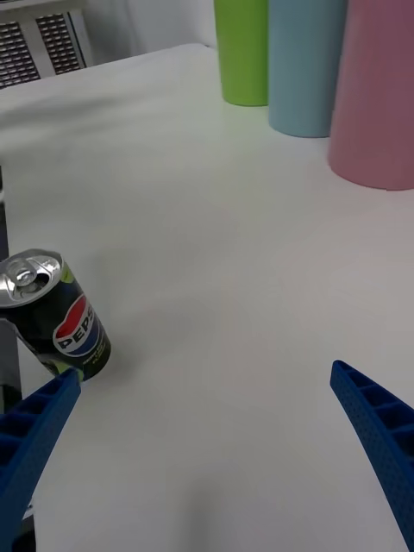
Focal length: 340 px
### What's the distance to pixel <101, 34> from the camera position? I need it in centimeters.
217.2 centimeters

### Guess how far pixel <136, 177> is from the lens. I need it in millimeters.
496 millimeters

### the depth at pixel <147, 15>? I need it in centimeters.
133.7 centimeters

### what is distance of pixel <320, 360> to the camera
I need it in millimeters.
267 millimeters

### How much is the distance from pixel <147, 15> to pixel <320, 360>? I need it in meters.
1.576 meters

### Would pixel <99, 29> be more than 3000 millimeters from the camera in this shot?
no

